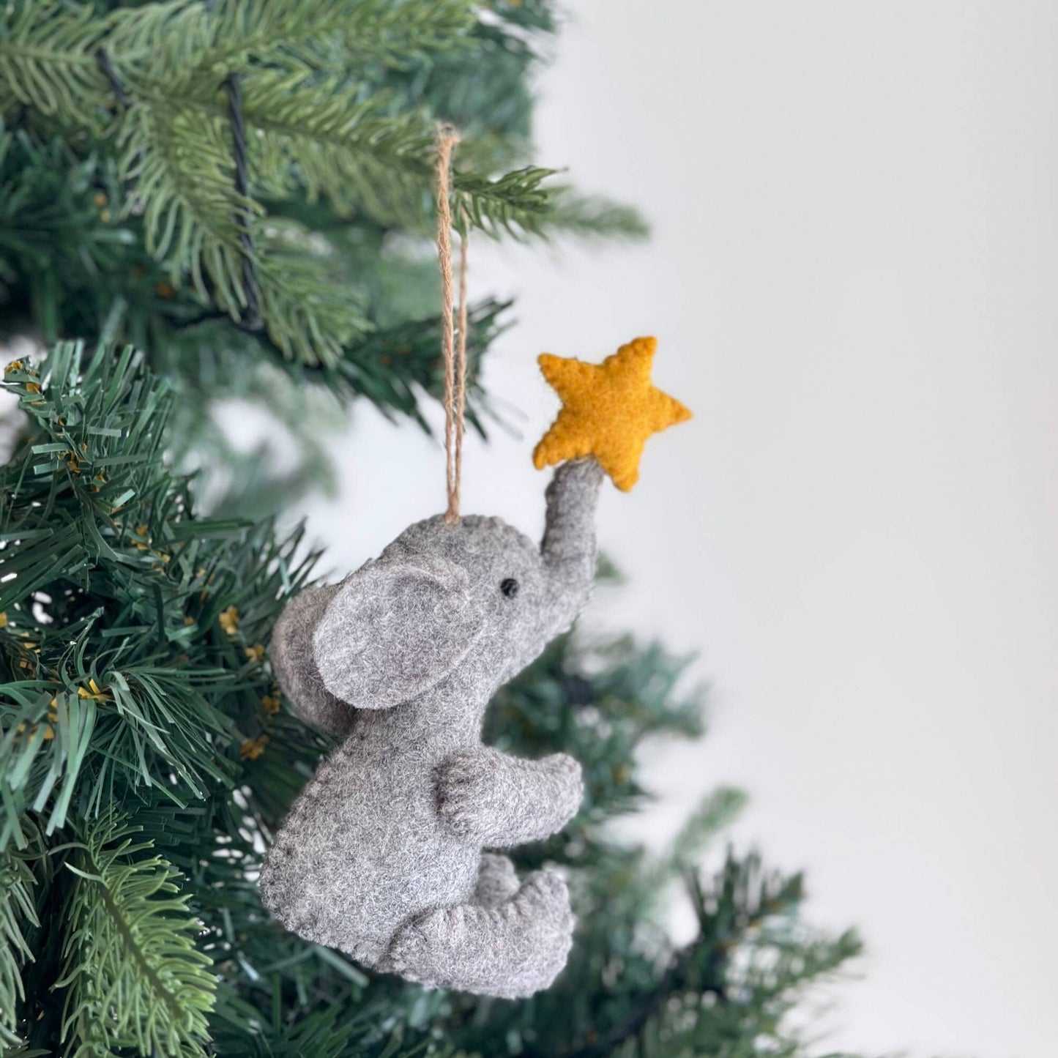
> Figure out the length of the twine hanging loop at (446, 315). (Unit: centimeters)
The overall length of the twine hanging loop at (446, 315) works out to 7.1 cm.
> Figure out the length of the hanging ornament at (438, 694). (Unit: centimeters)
The overall length of the hanging ornament at (438, 694) works out to 14.5 cm.
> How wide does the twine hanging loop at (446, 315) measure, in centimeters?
The real width of the twine hanging loop at (446, 315) is roughly 0.4 cm.
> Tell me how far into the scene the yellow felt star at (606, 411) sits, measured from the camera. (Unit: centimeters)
Along the camera's viewing axis, the yellow felt star at (606, 411) is 32.2 cm out.
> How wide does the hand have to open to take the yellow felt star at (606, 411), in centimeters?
To grasp the yellow felt star at (606, 411), the gripper must open about 3.1 cm.
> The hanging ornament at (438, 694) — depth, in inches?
The hanging ornament at (438, 694) has a depth from the camera of 11.9 in.
